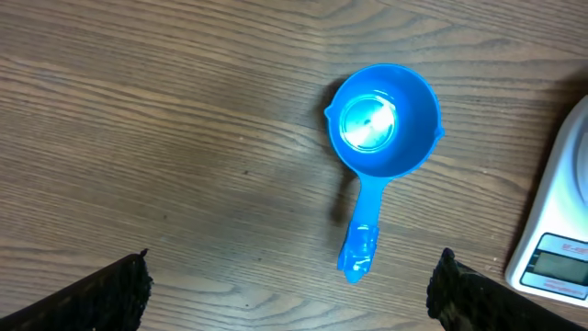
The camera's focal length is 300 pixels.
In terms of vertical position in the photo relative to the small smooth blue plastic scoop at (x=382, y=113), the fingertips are further down.
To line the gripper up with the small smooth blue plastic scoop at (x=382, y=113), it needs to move 7.9 centimetres right.
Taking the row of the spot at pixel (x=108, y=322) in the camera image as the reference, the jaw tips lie above it.
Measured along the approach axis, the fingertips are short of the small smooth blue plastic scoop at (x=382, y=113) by 19.0 centimetres.
